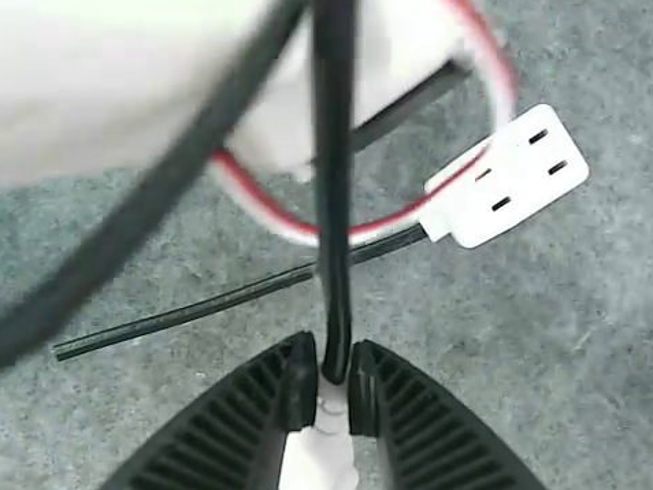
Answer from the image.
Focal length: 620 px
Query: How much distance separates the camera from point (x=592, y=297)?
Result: Approx. 220mm.
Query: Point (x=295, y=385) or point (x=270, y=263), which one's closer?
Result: Point (x=295, y=385).
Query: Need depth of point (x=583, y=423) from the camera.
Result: Approx. 221mm.
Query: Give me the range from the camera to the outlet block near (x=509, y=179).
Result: Approx. 200mm.
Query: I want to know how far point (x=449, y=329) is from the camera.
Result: Approx. 221mm.
